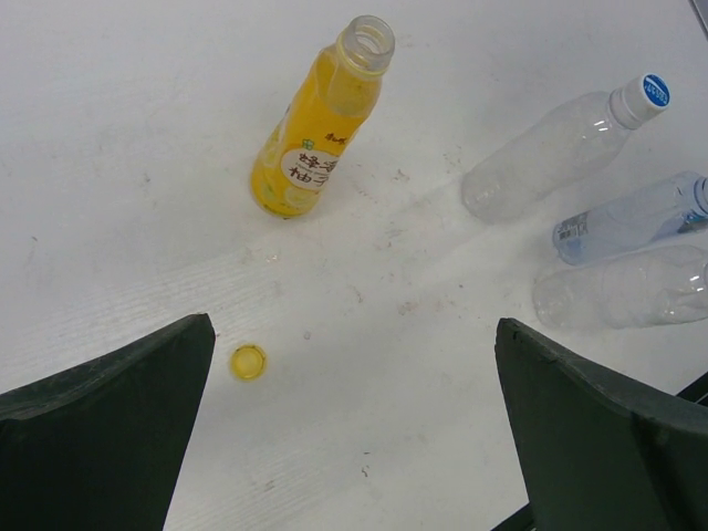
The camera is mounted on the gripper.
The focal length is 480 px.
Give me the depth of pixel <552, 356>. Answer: 10.4 centimeters
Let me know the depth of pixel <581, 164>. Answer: 37.6 centimeters
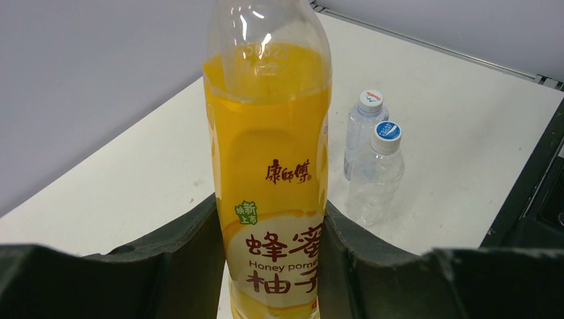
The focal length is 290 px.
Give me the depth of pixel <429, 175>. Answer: 50.9 centimeters
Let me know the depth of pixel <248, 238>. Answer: 9.9 centimeters
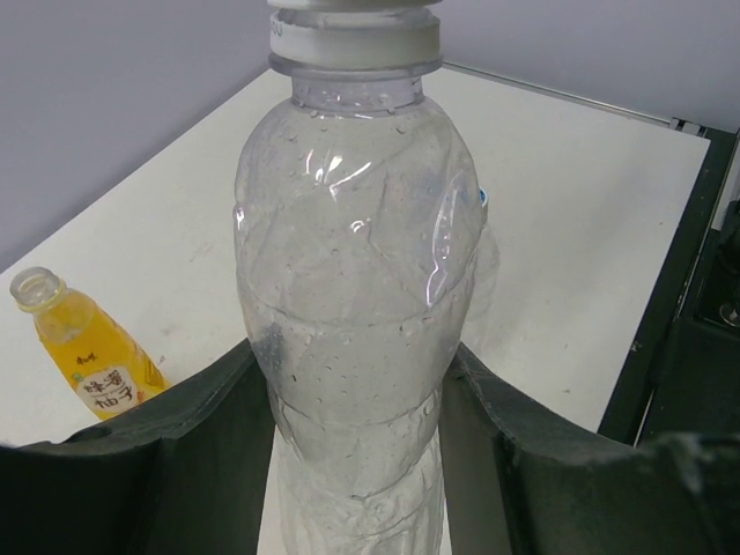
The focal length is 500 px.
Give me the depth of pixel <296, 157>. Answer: 9.1 centimeters
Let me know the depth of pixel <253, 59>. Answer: 87.3 centimeters
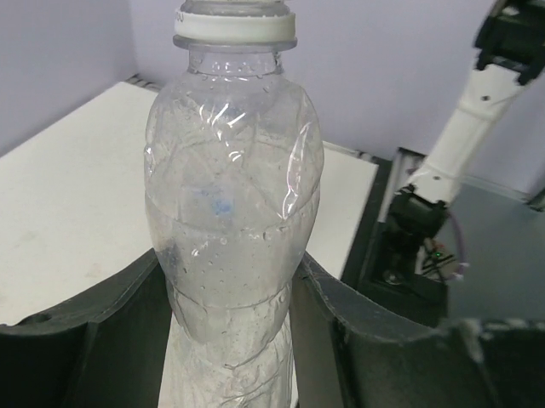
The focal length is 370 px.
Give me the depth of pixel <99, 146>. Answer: 76.5 centimeters
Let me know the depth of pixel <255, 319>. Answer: 10.7 centimeters
